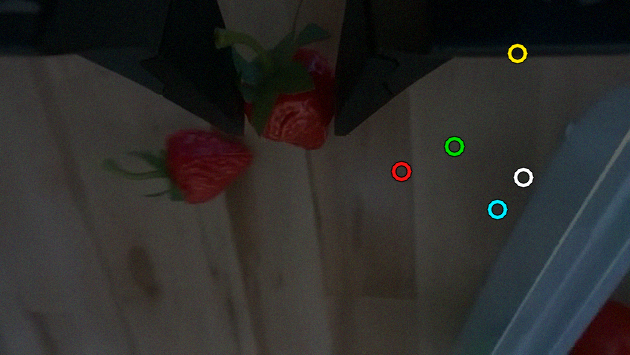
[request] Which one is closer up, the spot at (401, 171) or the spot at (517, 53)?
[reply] spot at (517, 53)
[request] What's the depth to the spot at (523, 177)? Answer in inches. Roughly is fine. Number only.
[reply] 5
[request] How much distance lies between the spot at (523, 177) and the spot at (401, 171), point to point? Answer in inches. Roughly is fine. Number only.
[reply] 2
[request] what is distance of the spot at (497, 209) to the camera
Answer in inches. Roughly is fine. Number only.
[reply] 5
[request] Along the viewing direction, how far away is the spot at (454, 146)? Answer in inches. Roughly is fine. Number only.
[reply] 5
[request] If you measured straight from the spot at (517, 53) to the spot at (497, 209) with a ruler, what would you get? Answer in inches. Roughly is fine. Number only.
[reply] 4
